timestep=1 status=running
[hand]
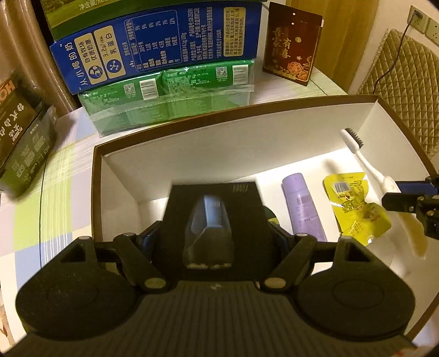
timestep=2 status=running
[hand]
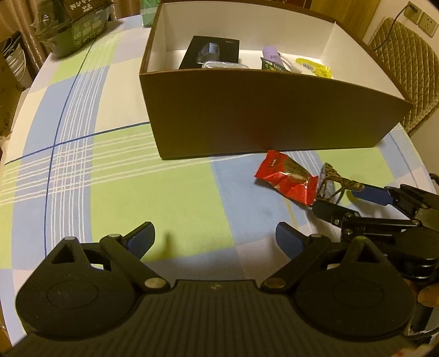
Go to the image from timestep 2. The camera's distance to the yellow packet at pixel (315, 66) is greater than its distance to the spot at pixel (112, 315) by 11 inches.
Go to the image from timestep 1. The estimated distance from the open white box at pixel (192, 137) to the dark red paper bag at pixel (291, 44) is 12 inches.
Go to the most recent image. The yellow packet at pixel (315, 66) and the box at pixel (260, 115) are 10 inches apart.
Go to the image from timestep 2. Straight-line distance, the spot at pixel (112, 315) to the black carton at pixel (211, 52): 12 inches.
